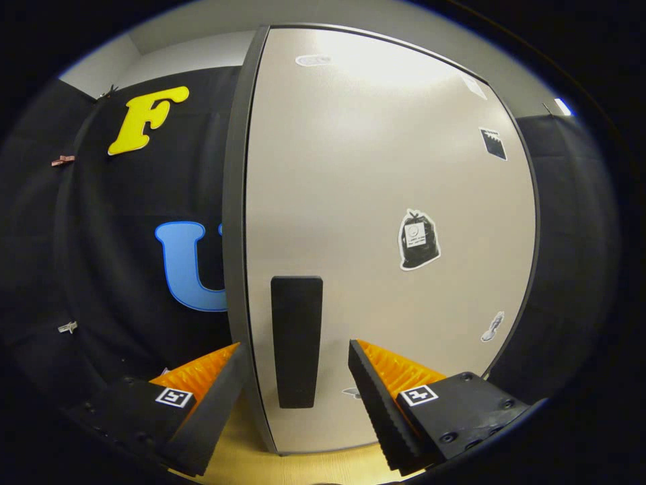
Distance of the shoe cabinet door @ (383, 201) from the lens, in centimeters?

About 15.9 cm.

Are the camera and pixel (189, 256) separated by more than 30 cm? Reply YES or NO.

YES

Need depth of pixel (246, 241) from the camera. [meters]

Pixel (246, 241) sits about 0.140 m away.

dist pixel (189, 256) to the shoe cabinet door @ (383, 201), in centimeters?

About 59.8 cm apart.

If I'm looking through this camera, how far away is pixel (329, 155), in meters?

Roughly 0.147 m.

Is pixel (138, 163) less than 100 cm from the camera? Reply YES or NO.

YES

